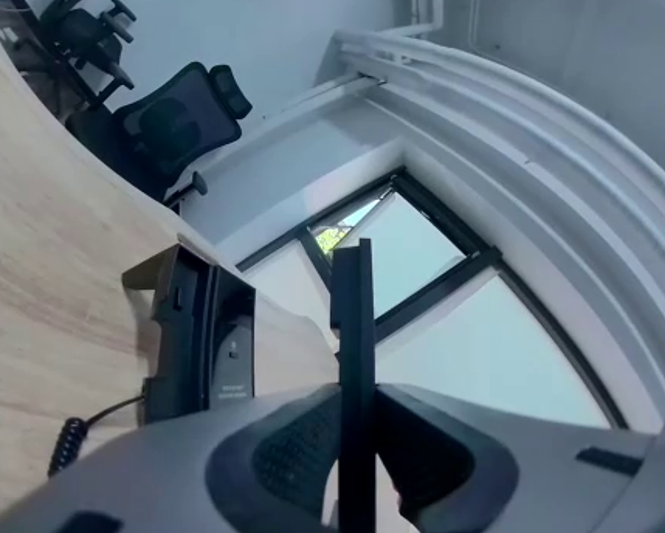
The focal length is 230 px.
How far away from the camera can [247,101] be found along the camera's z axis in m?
1.234

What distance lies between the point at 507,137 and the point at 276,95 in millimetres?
1813

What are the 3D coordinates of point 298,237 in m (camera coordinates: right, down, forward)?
(-0.231, -0.194, 1.582)

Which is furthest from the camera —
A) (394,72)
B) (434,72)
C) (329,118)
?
(329,118)

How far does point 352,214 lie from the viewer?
1.715 metres

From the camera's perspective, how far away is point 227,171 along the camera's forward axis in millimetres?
1760

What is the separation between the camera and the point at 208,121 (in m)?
1.111

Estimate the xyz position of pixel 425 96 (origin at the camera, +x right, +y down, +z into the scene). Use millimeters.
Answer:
(536, -1027, 1168)

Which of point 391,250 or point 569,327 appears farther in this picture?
point 391,250

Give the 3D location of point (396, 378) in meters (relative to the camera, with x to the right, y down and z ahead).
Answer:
(0.317, 0.574, 1.093)

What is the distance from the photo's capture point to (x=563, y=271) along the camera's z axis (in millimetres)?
759

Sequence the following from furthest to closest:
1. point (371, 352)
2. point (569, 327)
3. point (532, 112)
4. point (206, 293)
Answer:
point (569, 327)
point (532, 112)
point (206, 293)
point (371, 352)

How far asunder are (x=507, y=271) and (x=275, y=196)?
1.438 meters

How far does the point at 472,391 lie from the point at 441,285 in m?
0.564

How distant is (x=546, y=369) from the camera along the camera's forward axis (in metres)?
0.860

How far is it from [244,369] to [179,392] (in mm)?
77

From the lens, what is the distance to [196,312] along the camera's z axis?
18.8 cm

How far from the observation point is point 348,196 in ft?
5.193

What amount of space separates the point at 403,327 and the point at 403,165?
115.1 centimetres

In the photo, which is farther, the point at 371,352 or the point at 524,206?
the point at 524,206

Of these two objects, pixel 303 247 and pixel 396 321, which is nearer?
pixel 396 321

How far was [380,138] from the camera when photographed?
1.436 metres

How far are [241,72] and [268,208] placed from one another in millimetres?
1229
